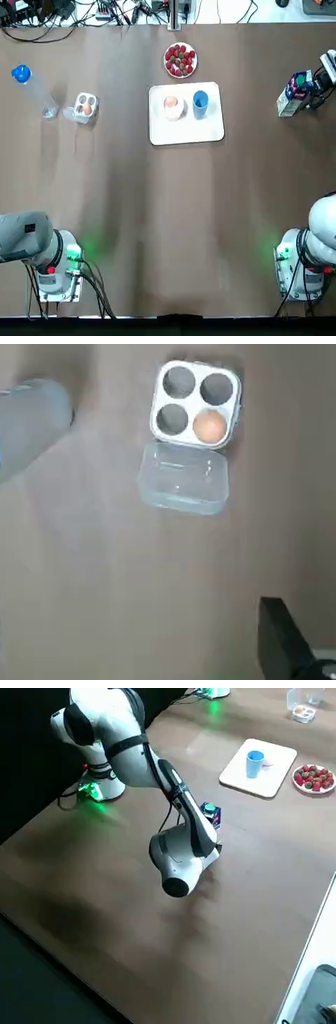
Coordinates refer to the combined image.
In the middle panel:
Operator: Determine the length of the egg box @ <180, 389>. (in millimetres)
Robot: 184mm, roughly.
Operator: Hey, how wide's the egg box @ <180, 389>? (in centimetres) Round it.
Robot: Something like 10cm.
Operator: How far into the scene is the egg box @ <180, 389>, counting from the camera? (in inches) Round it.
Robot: About 22in.
